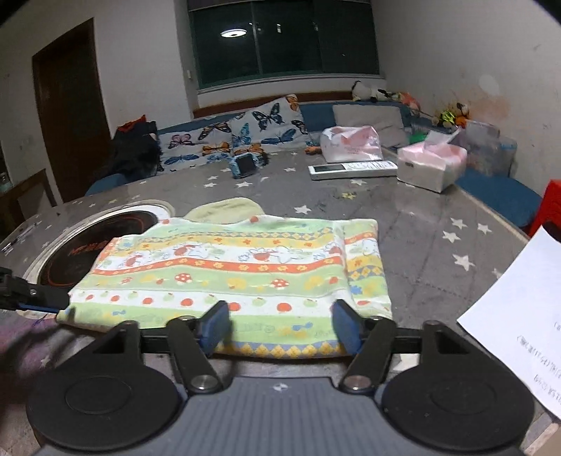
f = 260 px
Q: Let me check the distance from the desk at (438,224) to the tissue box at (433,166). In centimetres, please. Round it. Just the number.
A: 12
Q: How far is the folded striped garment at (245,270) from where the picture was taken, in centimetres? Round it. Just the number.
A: 21
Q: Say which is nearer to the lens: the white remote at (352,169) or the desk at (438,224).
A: desk
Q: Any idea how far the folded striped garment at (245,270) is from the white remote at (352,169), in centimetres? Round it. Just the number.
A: 29
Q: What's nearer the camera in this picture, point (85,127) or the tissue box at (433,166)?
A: tissue box at (433,166)
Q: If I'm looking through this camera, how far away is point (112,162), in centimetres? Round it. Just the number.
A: 141
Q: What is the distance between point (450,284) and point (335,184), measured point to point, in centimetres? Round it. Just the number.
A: 26
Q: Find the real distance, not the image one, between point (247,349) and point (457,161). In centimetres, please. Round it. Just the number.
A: 40
